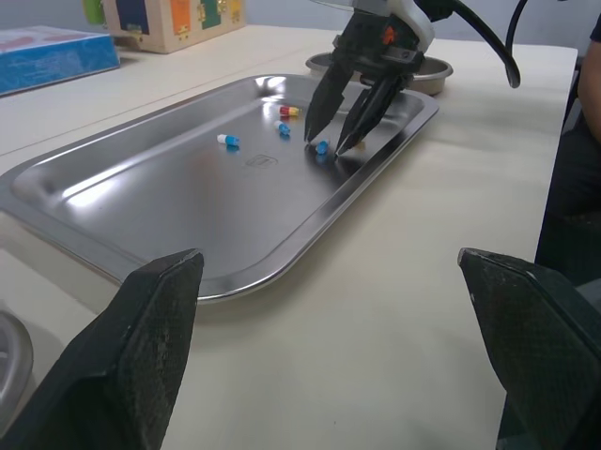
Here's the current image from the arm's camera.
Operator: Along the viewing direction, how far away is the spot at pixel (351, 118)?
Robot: 293 millimetres.
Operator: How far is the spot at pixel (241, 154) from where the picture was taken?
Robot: 296 millimetres.
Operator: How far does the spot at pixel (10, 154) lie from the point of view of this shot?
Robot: 304 millimetres.
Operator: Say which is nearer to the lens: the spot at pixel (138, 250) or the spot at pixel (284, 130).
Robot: The spot at pixel (138, 250).
